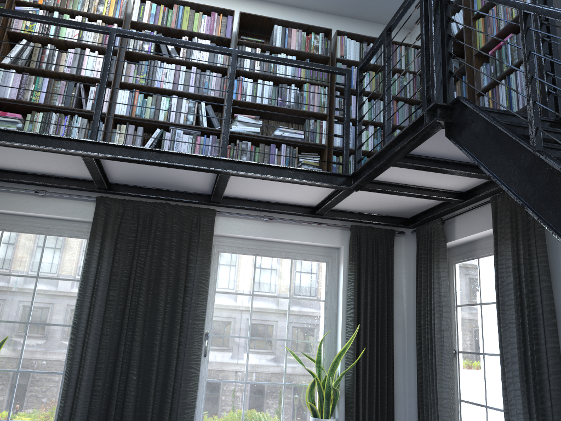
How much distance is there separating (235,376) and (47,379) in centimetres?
139

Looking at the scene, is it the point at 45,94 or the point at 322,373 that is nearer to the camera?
the point at 45,94

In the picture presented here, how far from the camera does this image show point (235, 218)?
4.08 m

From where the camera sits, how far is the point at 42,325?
12.1 ft

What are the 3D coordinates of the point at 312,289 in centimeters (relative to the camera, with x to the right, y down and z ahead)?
(27, 85, 420)

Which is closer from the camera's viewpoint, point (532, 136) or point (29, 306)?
point (532, 136)

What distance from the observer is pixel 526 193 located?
1734 millimetres

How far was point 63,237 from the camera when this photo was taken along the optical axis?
3.87 meters

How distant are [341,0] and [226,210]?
2.31 meters

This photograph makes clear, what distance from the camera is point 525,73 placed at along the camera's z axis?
1.80 meters

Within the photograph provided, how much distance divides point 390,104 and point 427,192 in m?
0.84

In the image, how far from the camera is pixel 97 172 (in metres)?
3.42

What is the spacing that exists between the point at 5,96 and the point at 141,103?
39.0 inches

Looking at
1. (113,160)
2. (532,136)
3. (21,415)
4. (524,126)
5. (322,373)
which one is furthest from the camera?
(322,373)

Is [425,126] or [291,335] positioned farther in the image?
[291,335]

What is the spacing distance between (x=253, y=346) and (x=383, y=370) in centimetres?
106

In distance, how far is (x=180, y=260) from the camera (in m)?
3.77

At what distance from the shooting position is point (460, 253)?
3.84 metres

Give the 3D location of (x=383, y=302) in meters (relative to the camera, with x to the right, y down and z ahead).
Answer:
(0.86, 0.93, 4.04)

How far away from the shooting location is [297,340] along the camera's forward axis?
13.3 ft

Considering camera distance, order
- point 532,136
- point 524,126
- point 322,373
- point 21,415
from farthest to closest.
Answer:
point 322,373 > point 21,415 > point 524,126 > point 532,136

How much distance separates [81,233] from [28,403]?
1.28 metres

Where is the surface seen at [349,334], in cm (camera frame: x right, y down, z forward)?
(56, 116, 394)
